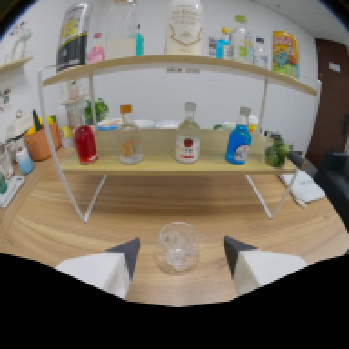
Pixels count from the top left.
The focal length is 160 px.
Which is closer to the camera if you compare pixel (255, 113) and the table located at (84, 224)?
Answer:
the table located at (84, 224)
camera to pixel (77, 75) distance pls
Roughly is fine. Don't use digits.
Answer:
one hundred seventy-nine millimetres
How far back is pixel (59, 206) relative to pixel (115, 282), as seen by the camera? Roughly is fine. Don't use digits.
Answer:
two hundred ninety-three millimetres
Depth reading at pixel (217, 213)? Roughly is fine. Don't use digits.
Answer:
three hundred seventy-nine millimetres
